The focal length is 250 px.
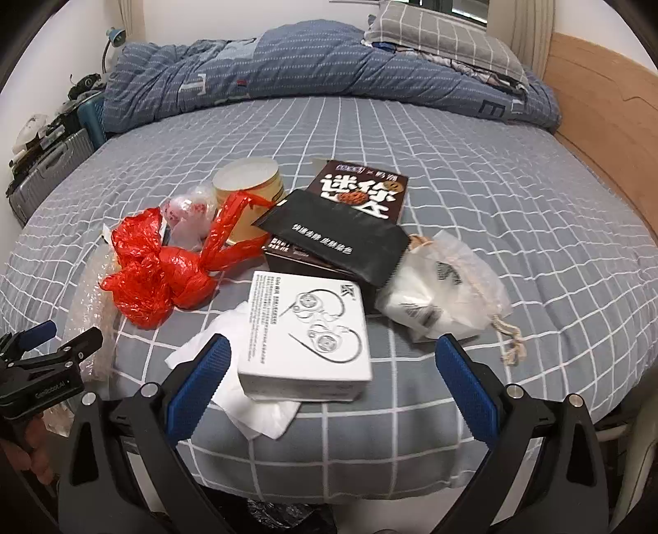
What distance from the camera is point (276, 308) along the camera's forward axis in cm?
14.3

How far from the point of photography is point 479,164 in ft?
1.28

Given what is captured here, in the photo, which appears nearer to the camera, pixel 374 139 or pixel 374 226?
pixel 374 226

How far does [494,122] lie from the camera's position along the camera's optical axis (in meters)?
0.70

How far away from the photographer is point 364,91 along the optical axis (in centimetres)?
69.7

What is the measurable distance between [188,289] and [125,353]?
0.302 ft

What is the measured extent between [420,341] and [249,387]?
119 millimetres

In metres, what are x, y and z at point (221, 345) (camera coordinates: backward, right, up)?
(-0.098, -0.049, -0.033)

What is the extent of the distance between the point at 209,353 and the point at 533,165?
0.71 m

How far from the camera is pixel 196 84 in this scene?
0.63 m

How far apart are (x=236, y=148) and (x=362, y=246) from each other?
15.52 inches

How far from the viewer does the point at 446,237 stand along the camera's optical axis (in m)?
0.23

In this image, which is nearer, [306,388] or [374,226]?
[306,388]

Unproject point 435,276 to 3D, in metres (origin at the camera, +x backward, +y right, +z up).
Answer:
(-0.184, 0.077, -0.007)

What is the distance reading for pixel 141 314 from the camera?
0.17 metres

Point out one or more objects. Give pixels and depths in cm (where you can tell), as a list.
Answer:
- blue quilt (288,70): 62.4 cm
- white tissue (255,406): 13.8 cm
- white drawstring bag (445,297): 16.7 cm
- brown snack box (367,190): 23.0 cm
- cup (246,172): 21.7 cm
- pillow (445,36)

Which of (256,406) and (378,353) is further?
(378,353)

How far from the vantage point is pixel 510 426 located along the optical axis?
4.8 centimetres
